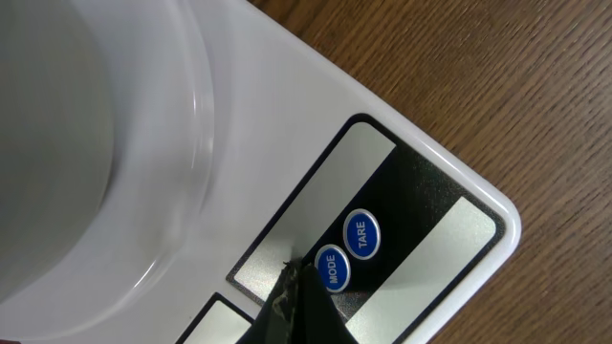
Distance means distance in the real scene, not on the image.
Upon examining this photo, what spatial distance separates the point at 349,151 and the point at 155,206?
0.200 ft

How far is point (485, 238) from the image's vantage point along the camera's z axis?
89mm

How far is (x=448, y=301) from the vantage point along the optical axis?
9.3 cm

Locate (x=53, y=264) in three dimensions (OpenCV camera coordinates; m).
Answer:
(-0.080, 0.029, 0.097)

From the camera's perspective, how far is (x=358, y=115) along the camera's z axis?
0.292 ft

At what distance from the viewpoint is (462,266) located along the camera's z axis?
0.09m

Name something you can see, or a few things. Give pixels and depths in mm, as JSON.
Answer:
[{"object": "white scale", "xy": [420, 163], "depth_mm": 88}, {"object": "TARE button", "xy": [360, 234], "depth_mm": 93}, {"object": "blue MODE button", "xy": [333, 269], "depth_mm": 96}]

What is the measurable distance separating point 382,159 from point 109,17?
0.284 feet

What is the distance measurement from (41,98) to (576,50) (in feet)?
0.53

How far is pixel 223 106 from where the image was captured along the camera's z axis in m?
0.10

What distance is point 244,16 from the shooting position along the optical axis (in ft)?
0.31

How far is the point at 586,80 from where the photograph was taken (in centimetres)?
9.5

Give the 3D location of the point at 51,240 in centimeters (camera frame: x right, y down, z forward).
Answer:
(-7.8, 2.1, 9.4)

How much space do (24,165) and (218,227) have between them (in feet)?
0.20

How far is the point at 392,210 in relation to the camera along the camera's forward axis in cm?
9.1
